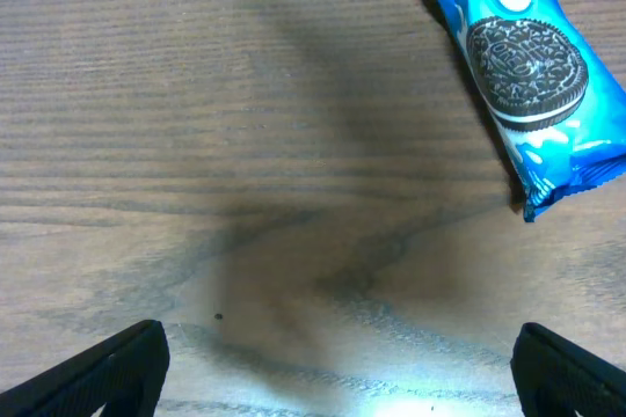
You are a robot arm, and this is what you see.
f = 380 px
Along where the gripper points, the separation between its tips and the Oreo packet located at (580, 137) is 5.6 cm.
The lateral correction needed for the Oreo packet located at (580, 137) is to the right.
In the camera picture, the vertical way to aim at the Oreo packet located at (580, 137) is up.
